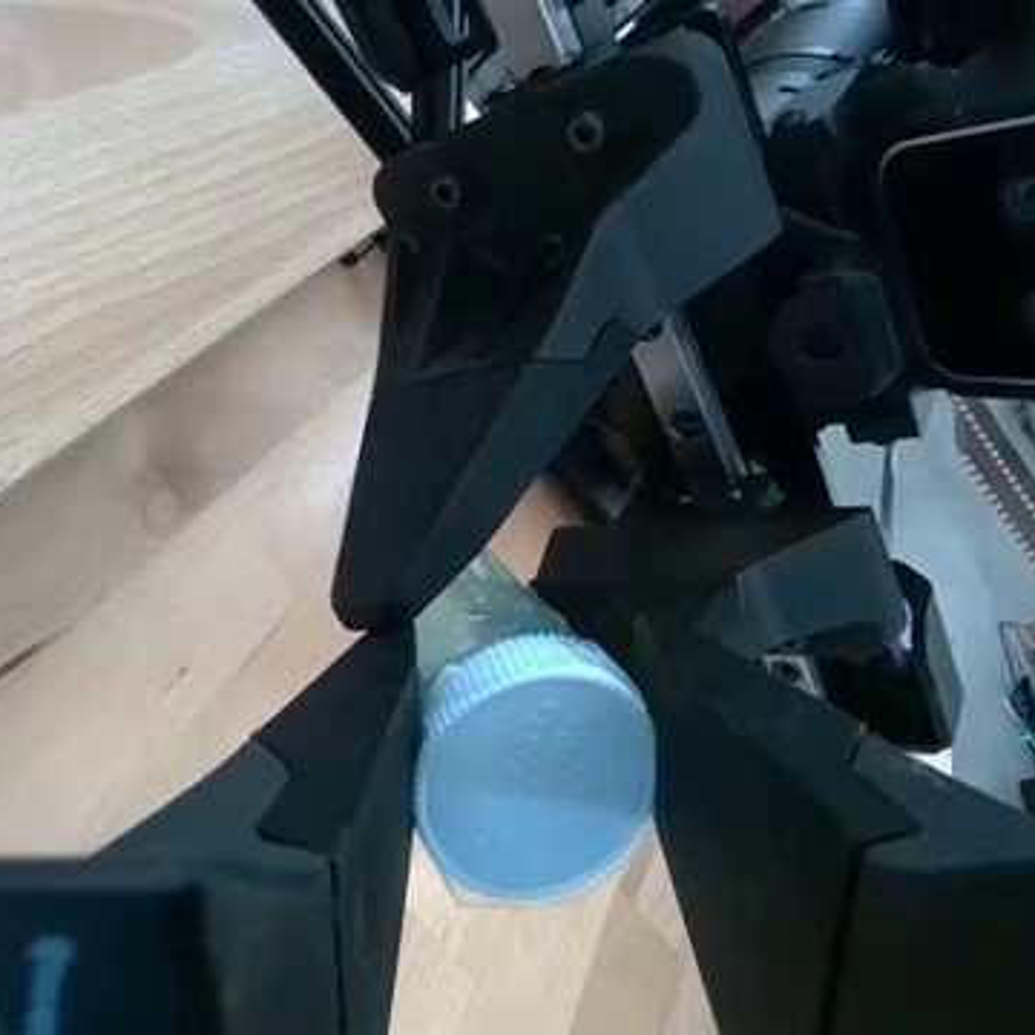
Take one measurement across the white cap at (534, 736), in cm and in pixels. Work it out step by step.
Physical size ≈ 2.8 cm
Edges: (534, 636), (534, 901)
Size in the image = 901 − 636 = 265 px
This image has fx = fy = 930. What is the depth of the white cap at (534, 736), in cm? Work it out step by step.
Depth = focal length × physical size / size in the image = 930 × 2.8 / 265 = 9.8 cm
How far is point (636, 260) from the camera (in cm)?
12.2
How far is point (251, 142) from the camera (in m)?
0.37
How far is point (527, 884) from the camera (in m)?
0.10
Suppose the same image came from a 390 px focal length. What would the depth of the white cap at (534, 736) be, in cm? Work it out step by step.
Depth = focal length × physical size / size in the image = 390 × 2.8 / 265 = 4.1 cm
